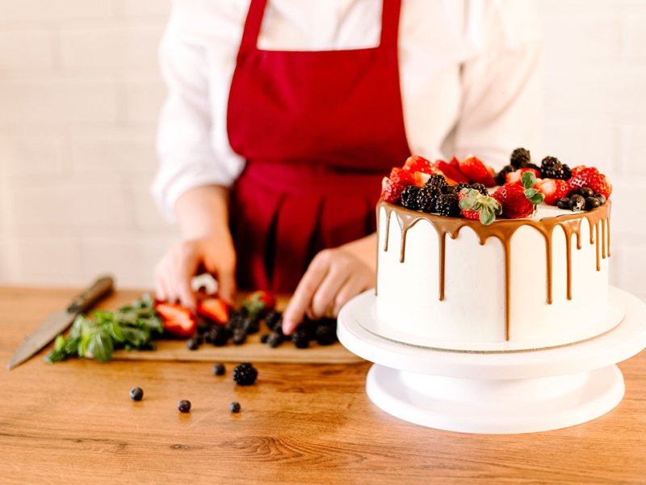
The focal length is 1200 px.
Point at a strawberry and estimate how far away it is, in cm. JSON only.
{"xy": [519, 197], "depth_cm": 104.0}
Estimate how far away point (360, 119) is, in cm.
145.6
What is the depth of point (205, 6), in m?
1.52
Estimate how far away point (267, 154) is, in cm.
152.8
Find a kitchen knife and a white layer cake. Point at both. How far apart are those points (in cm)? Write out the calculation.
Kitchen knife: at (60, 320), depth: about 136.5 cm
White layer cake: at (488, 281), depth: about 104.9 cm
Offset in the image plane: about 44.7 cm
Depth offset = 136.5 - 104.9 = 31.6 cm
Straight-line distance = sqrt(offset in the image plane^2 + depth offset^2) = sqrt(44.7^2 + 31.6^2) = 54.7 cm
